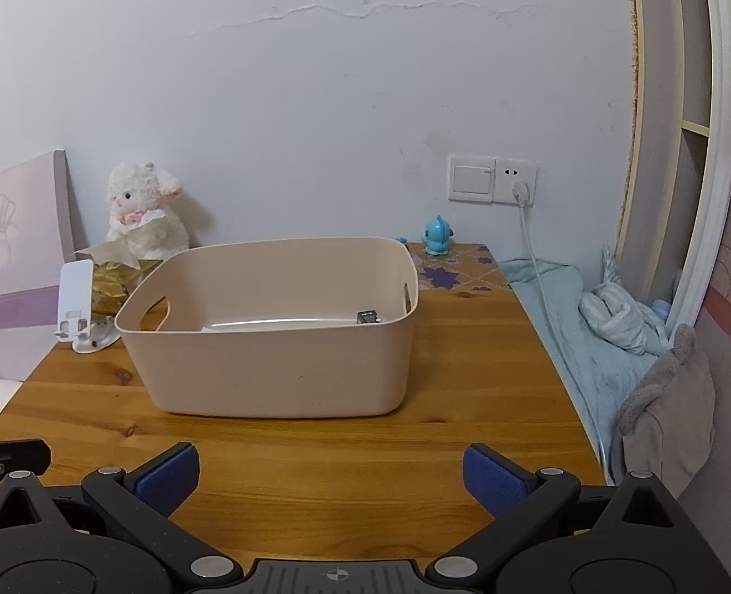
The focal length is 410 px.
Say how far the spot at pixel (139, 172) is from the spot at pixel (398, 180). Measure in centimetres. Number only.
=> 47.8
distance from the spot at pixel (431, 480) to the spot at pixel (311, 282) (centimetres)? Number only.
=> 29.4
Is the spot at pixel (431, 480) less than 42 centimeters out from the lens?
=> yes
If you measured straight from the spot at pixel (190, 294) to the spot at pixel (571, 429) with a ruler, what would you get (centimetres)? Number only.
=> 49.3
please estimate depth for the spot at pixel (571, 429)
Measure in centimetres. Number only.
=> 37.4
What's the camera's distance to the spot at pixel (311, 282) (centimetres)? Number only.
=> 52.9
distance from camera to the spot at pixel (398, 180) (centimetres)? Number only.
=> 75.8
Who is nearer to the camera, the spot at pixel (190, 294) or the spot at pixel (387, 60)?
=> spot at pixel (190, 294)
